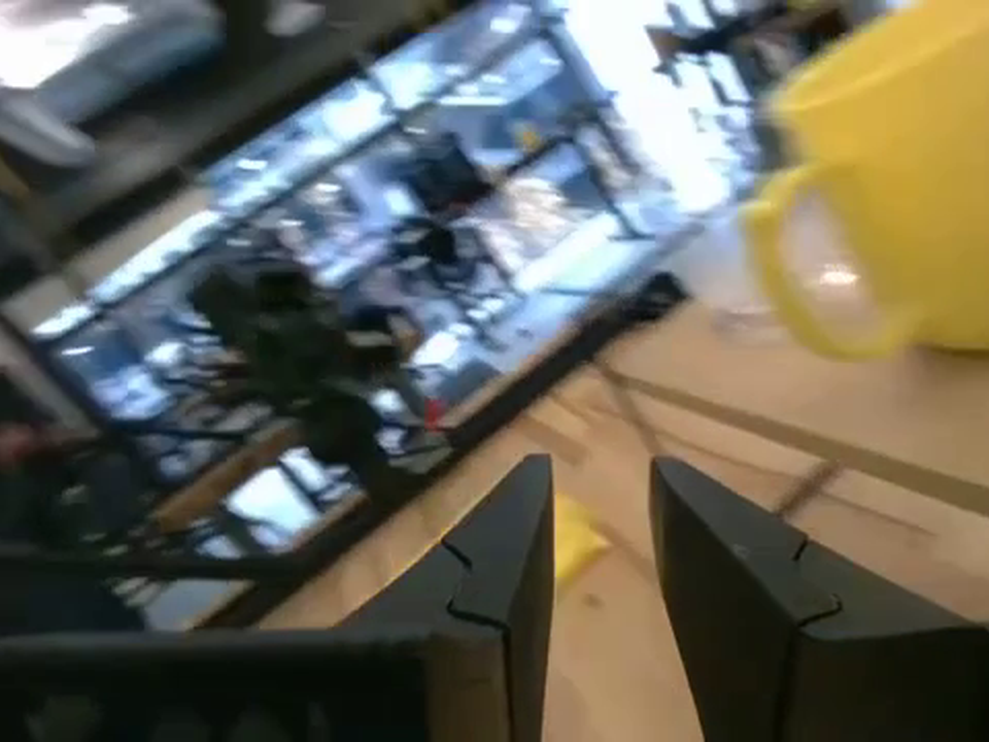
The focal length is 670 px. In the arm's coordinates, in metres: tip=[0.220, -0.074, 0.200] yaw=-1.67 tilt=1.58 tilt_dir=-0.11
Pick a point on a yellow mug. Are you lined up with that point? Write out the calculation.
Yellow mug: pixel (987, 186)
Going straight down, the gripper lands: below the picture
Error right in the picture ≈ 0.100 m
Error up in the picture ≈ 0.066 m
Picture right, in the arm's axes = (cos(yaw), sin(yaw)) = (cos(-1.67), sin(-1.67)) = (-0.099, -0.995)
Picture up, in the arm's axes = (-sin(yaw), cos(yaw)) = (0.995, -0.099)
Move = error right × picture right + error up × picture up = 0.100 × (-0.099, -0.995) + 0.066 × (0.995, -0.099) = (0.056, -0.106) m
New position = tip + move = (0.220, -0.074) + (0.056, -0.106) = (0.276, -0.180) m
Length of the move = √(0.056² + (-0.106)²) = 0.120 m
Lined up (within 0.02 m)? 0.120 ≥ 0.02, so no
